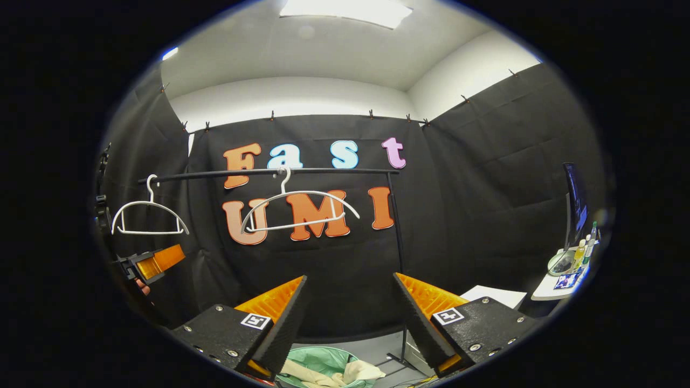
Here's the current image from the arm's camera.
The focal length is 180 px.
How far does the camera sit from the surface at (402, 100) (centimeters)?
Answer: Around 197.9 centimeters.
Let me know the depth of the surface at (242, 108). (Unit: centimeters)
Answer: It's roughly 141.1 centimeters from the lens.
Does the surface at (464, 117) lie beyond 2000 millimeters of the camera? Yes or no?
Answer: No.
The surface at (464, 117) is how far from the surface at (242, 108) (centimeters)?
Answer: They're about 221.7 centimeters apart.
